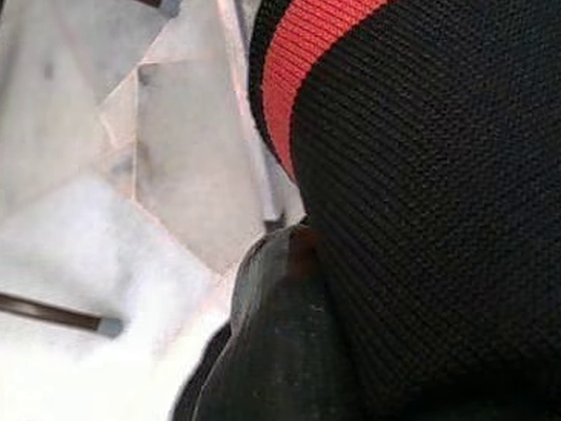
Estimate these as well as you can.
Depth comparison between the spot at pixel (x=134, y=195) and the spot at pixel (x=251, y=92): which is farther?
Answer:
the spot at pixel (x=134, y=195)
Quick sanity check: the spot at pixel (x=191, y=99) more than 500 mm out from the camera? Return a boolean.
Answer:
true
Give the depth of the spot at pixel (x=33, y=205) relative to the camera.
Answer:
884 mm
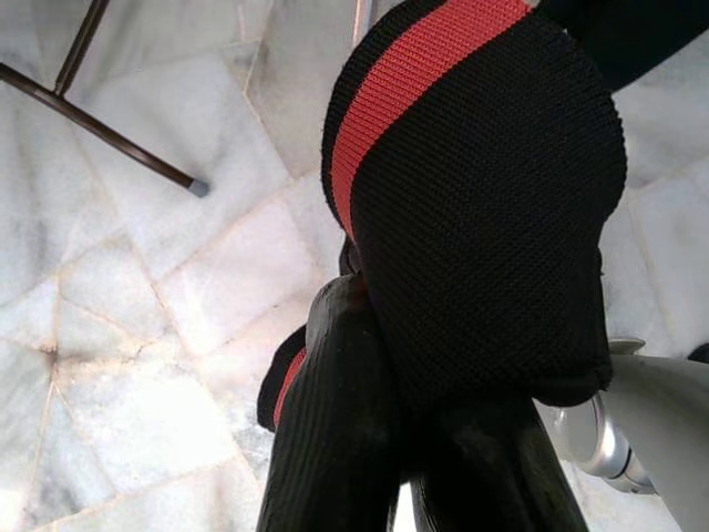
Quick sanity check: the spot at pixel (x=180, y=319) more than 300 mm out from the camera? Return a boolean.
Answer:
true
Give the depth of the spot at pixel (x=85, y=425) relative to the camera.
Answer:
735 mm
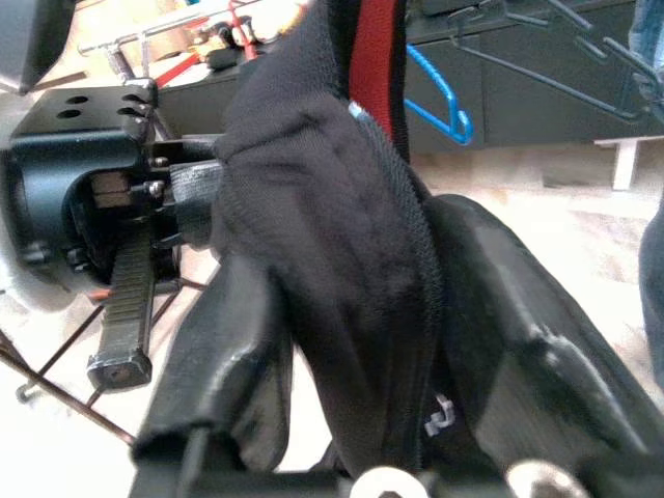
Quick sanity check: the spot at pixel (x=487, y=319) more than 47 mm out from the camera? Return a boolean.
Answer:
true
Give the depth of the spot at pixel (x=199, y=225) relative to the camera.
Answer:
131 mm
